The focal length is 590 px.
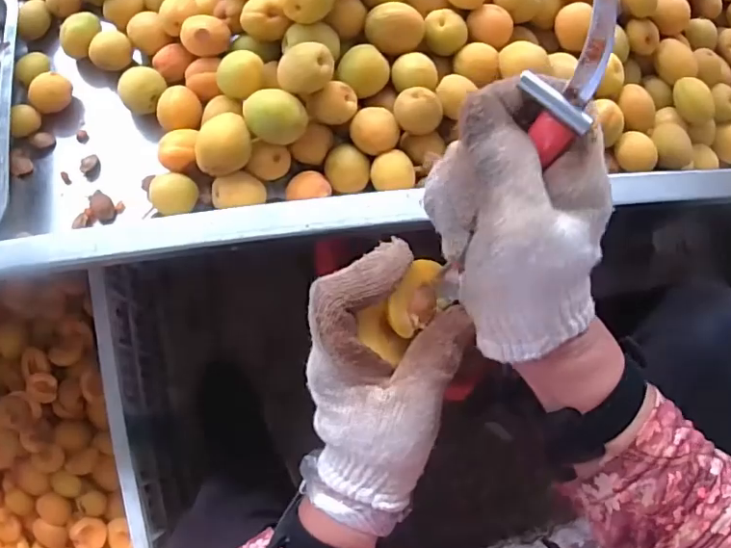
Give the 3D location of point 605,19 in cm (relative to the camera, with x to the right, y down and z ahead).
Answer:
(9.7, -9.8, 20.2)

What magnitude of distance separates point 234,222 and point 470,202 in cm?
21.4

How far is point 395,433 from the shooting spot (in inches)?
11.38

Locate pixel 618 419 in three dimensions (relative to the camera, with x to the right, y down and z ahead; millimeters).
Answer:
(130, 71, 272)

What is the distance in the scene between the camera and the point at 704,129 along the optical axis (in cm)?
48.5

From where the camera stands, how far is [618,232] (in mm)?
897

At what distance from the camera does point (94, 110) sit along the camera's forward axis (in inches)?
19.88

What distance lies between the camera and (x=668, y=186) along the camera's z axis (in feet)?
1.454

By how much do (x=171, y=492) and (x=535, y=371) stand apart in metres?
0.538

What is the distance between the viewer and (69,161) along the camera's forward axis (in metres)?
0.466

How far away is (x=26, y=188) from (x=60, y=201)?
1.81 inches

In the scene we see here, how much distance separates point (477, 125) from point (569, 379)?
0.126 meters

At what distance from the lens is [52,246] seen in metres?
0.388

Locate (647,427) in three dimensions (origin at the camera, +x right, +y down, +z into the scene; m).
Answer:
(0.146, 0.075, 0.268)

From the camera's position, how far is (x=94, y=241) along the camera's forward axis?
0.397m

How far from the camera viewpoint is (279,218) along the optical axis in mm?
413
